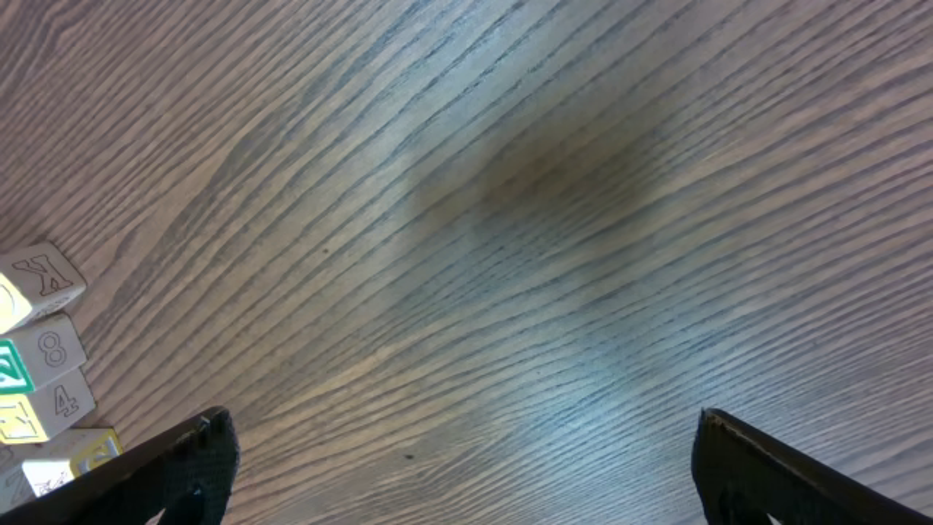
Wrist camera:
[request] Which direction on screen, down or up, brings the pale wooden block at x=40, y=413 to the cream cube at x=40, y=279?
[reply] Up.
[request] Is rightward gripper motion going to take it away from the pale wooden block at x=40, y=413?
[reply] Yes.
[request] gripper close to the cream cube at x=40, y=279: should it move right or left to back off?
[reply] Right.
